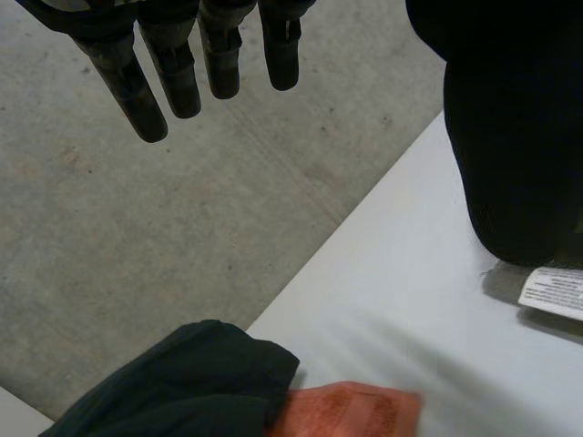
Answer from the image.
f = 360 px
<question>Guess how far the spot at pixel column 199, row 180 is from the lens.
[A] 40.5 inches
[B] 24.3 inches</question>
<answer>B</answer>
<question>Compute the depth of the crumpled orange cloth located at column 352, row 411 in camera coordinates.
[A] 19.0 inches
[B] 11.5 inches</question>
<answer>B</answer>
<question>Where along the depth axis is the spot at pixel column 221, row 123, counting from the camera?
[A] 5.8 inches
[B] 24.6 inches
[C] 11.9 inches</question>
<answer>B</answer>
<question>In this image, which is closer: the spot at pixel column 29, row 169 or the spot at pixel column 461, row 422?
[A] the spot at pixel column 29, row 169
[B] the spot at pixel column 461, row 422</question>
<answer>B</answer>
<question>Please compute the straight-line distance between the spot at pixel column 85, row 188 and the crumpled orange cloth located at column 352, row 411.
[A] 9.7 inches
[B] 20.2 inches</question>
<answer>B</answer>
